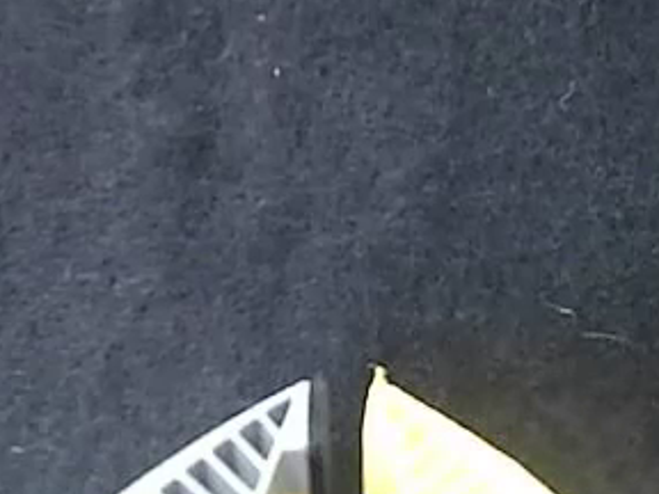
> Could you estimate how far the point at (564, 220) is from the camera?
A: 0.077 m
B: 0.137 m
B
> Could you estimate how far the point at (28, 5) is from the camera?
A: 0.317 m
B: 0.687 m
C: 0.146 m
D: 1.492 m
C
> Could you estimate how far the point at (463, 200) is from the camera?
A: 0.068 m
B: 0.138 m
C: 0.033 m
B
